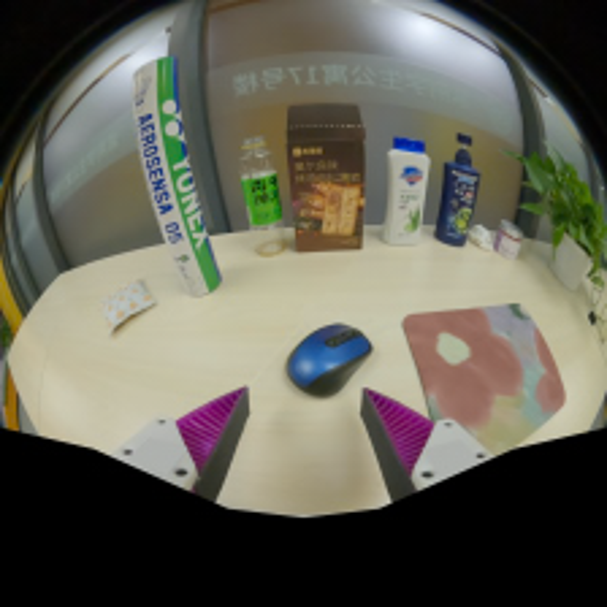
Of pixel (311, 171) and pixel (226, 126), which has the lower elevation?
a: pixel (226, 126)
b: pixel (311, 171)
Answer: b
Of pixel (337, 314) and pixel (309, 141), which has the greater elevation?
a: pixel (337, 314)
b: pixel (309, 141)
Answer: b
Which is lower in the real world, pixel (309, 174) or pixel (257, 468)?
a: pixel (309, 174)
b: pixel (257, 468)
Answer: b
